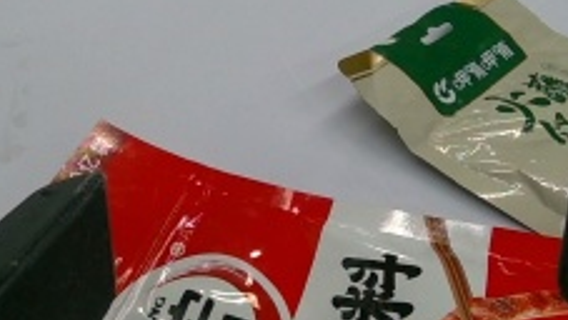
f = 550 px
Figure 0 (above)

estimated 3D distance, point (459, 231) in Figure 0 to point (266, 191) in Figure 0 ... 2.9 inches.
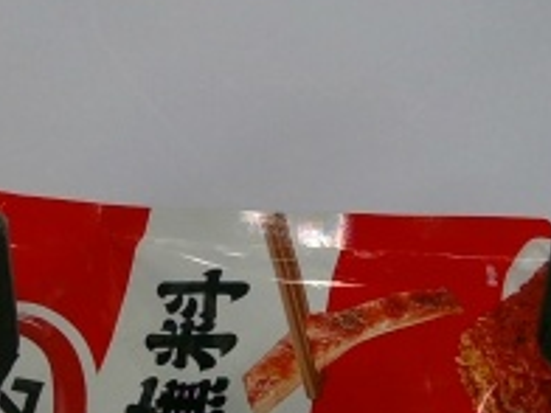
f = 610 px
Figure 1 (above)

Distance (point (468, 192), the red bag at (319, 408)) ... 3.2 inches.
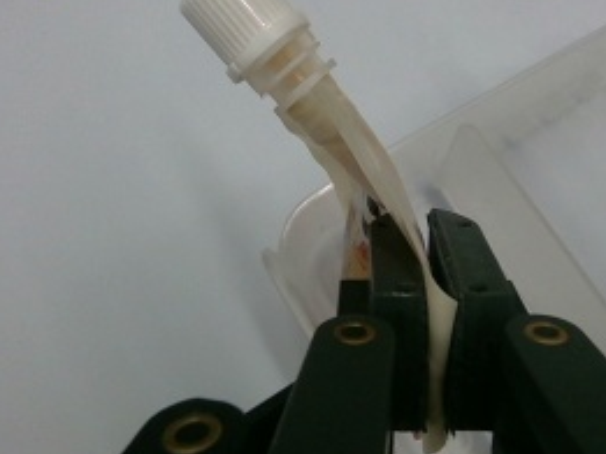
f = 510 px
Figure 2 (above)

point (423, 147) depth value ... 10.0 inches.
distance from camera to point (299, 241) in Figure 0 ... 7.8 inches.
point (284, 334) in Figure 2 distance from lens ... 9.3 inches.
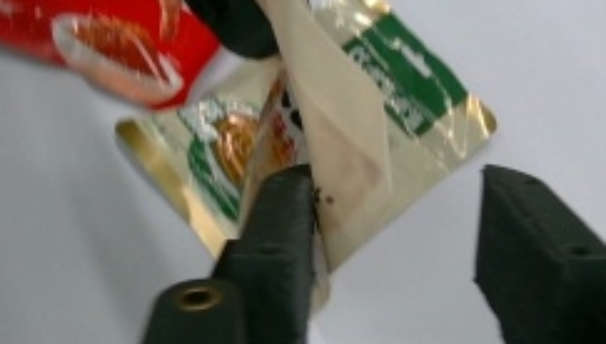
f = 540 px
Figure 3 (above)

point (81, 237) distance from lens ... 10.2 inches.
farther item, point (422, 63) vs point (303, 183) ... Point (422, 63).
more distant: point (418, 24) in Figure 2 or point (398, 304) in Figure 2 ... Point (418, 24) in Figure 2.
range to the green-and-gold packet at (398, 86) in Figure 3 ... 12.7 inches.
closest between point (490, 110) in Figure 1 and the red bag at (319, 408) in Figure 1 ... The red bag at (319, 408) in Figure 1.
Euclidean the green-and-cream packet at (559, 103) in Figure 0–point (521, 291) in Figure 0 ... 4.1 inches.
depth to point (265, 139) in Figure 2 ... 10.4 inches.
